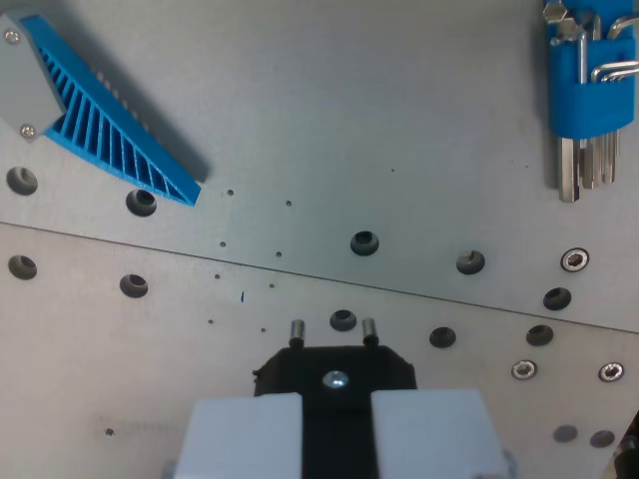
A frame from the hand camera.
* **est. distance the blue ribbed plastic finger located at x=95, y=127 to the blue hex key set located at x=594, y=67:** 260 mm
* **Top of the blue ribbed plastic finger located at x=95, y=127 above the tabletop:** 33 mm
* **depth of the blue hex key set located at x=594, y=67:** 314 mm
